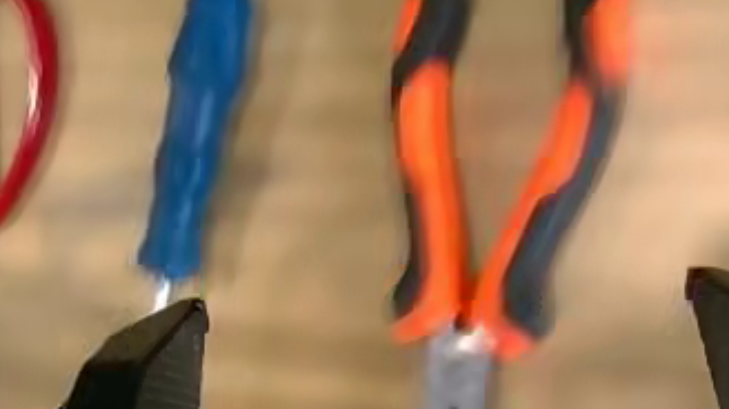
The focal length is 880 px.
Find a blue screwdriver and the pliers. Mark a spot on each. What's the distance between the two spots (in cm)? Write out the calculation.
Blue screwdriver: at (207, 63), depth: about 22.6 cm
Pliers: at (490, 318), depth: about 20.5 cm
Difference across the image: about 9.6 cm
Depth difference = 22.6 - 20.5 = 2.1 cm
Total distance = sqrt(difference across the image^2 + depth difference^2) = sqrt(9.6^2 + 2.1^2) = 9.8 cm
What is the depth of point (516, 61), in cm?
21.1
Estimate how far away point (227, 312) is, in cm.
24.5
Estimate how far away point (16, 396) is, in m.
0.273
